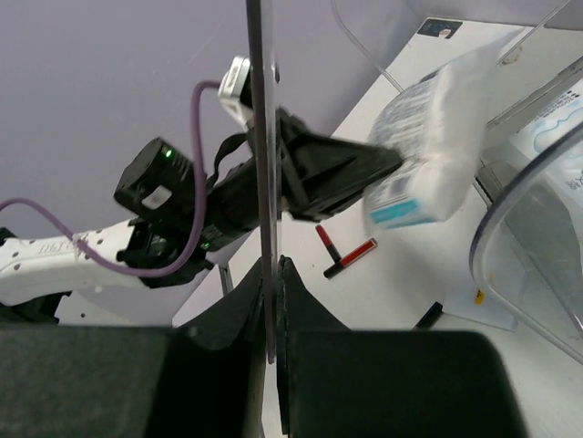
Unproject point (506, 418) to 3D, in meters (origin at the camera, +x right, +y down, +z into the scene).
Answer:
(0.018, 0.016, 0.029)

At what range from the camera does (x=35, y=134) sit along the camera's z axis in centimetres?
65.1

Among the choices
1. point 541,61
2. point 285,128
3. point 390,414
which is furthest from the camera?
point 541,61

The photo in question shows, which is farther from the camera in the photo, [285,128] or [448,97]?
[285,128]

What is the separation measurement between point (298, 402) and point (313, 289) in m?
0.592

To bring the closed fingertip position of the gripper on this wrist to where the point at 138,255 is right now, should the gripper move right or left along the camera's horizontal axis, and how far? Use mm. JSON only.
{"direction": "left", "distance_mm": 146}

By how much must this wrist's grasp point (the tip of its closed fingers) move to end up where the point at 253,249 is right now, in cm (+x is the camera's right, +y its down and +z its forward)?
(-8.3, 4.2, 68.7)

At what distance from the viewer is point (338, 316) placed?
542 millimetres

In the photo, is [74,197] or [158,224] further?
[74,197]

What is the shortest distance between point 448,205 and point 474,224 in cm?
24.7

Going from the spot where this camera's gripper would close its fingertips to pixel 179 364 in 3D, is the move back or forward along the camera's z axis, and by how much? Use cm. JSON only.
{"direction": "back", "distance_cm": 11.4}

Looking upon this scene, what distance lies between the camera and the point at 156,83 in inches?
26.61

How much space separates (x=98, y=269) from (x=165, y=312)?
25.19 inches

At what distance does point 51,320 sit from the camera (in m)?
0.454

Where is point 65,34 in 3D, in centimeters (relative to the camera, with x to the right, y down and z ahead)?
(-38.0, -31.8, 59.0)

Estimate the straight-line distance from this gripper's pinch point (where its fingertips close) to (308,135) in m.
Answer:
0.171

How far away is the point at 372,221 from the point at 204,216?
149mm

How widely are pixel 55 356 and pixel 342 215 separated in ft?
2.040

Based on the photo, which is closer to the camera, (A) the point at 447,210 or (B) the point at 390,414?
(B) the point at 390,414

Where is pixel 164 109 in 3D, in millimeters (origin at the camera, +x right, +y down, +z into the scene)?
(-252, -227, 703)

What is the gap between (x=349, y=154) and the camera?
0.922 feet

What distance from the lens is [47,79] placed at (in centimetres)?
61.4

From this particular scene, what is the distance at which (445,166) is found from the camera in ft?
0.739

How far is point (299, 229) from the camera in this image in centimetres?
73.0

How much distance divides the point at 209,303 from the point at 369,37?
27.47 inches

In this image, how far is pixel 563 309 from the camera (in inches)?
13.07

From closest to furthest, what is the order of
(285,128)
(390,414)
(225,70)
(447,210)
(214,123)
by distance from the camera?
(390,414), (447,210), (285,128), (225,70), (214,123)
